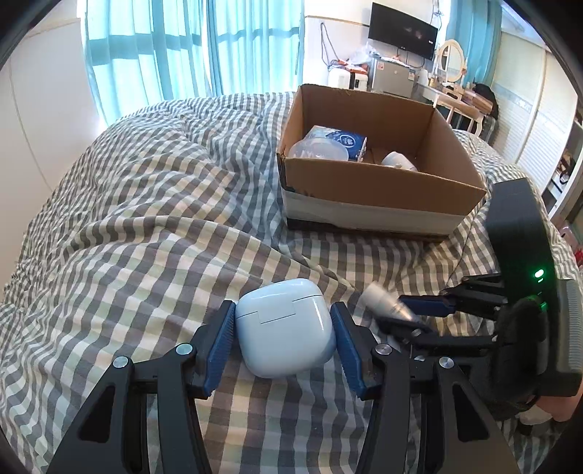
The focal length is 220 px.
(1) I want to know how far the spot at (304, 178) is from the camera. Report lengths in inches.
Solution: Roughly 7.5in.
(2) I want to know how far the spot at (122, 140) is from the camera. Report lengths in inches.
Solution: Roughly 10.9in.
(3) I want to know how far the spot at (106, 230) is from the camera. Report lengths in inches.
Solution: Roughly 5.6in.
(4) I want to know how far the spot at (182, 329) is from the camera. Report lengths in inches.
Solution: Roughly 4.4in.
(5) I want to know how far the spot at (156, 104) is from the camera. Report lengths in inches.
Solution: Roughly 20.4in.
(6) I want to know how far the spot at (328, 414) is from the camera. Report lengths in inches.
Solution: Roughly 4.3in.
